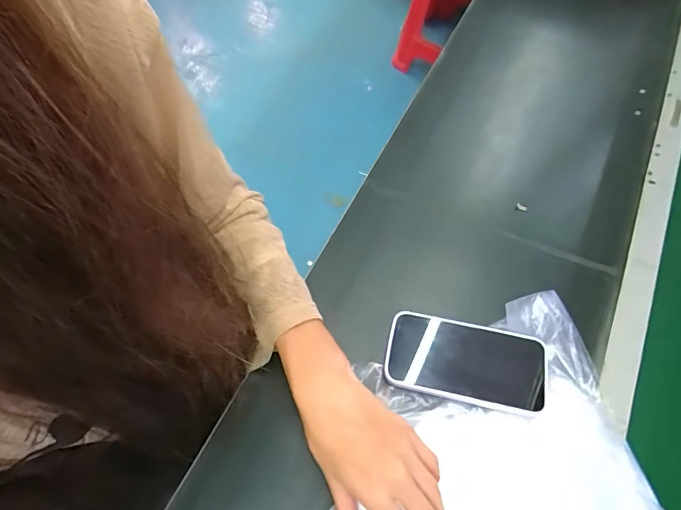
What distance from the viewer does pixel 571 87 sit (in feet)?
1.958

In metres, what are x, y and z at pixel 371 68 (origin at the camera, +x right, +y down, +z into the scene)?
(0.125, -0.740, 1.682)

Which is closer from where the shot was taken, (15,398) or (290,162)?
(15,398)

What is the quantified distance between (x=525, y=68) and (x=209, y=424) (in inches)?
24.58

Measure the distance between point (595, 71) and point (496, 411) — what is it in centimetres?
51.4

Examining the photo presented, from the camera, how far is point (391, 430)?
1.069 ft

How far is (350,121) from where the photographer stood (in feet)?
5.962

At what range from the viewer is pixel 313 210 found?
205.4cm

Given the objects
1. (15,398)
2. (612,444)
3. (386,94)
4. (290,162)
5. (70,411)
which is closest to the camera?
(15,398)

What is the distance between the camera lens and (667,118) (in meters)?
0.552

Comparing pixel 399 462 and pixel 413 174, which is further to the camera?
pixel 413 174

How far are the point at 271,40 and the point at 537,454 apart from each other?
1.815 meters

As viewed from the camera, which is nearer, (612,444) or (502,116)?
(612,444)

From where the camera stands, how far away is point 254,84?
1.891m

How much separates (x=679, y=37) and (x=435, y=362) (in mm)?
591

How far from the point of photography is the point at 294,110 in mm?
1922

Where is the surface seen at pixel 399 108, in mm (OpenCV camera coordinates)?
(233, -576, 1664)

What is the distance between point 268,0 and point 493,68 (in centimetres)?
143.0

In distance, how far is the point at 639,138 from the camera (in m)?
0.543

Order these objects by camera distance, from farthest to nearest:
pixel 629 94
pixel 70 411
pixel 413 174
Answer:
pixel 629 94 → pixel 413 174 → pixel 70 411

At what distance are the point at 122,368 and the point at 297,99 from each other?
183.3 centimetres

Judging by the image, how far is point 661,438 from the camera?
0.433 meters

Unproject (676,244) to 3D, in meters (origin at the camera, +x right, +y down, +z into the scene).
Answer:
(0.384, -0.012, 0.484)
